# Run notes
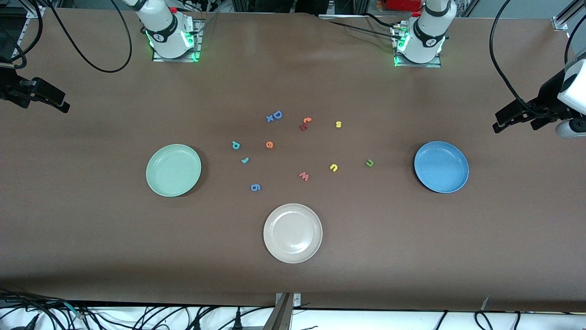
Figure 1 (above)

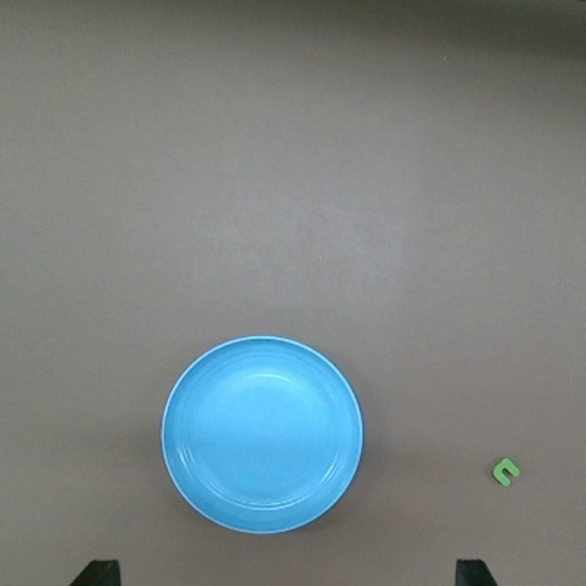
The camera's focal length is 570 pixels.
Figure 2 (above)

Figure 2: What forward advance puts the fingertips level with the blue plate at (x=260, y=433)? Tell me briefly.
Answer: I'd say 16 inches.
